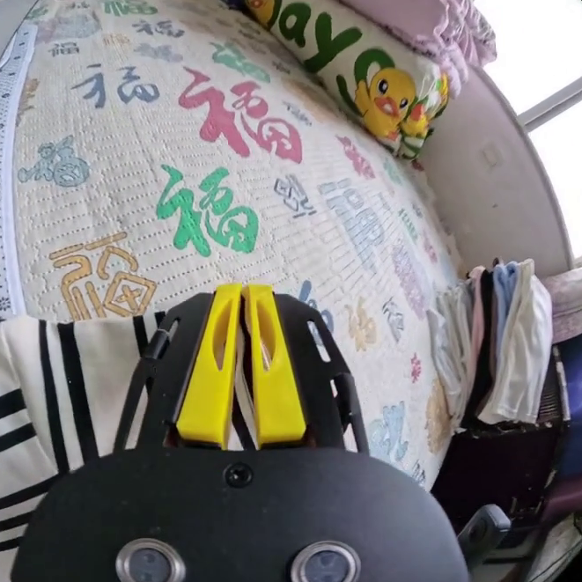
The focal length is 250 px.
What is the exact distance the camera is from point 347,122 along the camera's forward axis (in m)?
0.62

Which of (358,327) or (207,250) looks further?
(358,327)

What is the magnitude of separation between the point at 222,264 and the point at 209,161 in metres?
0.13

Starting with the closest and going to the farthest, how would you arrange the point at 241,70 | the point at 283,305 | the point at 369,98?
the point at 283,305
the point at 241,70
the point at 369,98

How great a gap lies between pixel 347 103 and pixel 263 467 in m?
0.86

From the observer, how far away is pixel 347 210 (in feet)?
1.37

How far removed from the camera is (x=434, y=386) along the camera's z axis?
1.596 ft

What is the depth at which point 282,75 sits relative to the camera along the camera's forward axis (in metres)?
0.48

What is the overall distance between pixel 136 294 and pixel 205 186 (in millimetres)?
141

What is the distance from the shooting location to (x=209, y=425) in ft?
0.20

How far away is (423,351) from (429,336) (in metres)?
0.06

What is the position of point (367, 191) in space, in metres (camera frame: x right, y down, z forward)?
(0.174, -0.213, 0.509)

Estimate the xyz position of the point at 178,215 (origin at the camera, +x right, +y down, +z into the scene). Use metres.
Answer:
(-0.105, -0.072, 0.210)

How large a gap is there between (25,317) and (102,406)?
84 mm

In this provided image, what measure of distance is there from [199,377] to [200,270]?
15.4 centimetres

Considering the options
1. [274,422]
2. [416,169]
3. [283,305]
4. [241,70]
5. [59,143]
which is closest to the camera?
[274,422]

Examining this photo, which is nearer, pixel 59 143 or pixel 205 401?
pixel 205 401

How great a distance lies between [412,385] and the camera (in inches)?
16.44

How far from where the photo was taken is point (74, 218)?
146mm

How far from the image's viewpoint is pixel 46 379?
103mm

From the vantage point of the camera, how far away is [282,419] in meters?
0.07

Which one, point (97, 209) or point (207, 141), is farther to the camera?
point (207, 141)

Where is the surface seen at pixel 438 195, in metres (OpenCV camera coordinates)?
(0.723, -0.442, 1.040)
